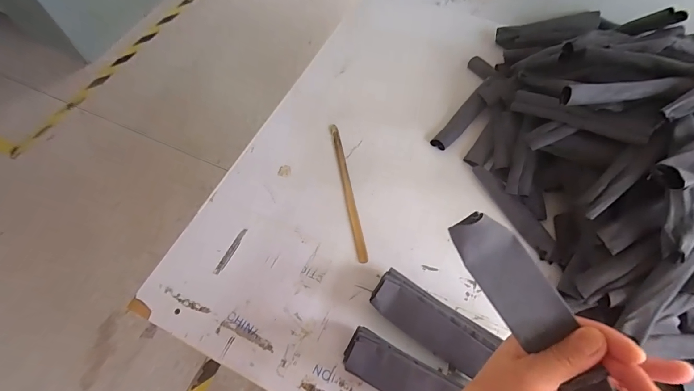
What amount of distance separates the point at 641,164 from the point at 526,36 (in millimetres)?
393

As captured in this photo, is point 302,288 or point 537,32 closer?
point 302,288

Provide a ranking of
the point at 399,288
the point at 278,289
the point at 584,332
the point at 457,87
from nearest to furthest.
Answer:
the point at 584,332, the point at 399,288, the point at 278,289, the point at 457,87

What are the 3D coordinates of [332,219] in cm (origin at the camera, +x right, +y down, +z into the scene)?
(-2.3, 4.0, 56.1)

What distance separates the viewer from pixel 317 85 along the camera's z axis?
2.306 feet

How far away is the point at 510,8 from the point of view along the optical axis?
79.2 cm

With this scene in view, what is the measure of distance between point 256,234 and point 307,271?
0.348ft

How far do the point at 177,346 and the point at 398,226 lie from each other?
1.00 meters

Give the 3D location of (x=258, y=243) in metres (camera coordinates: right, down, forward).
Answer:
(-0.141, 0.076, 0.548)

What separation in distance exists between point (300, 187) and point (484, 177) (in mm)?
317

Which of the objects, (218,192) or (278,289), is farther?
(218,192)

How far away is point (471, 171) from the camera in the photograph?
599mm

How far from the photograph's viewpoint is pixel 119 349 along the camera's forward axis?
119.1cm

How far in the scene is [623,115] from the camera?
466mm

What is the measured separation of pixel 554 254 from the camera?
1.735ft

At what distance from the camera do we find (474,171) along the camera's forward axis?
1.959 feet

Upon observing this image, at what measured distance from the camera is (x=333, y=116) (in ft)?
2.20

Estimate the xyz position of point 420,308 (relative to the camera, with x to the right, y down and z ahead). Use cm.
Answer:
(9.7, 14.9, 45.3)

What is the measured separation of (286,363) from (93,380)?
43.60 inches

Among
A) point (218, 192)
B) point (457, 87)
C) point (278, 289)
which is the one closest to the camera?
point (278, 289)

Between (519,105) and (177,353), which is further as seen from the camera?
(177,353)

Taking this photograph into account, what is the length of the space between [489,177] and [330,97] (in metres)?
0.34

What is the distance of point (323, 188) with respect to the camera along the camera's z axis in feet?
1.94
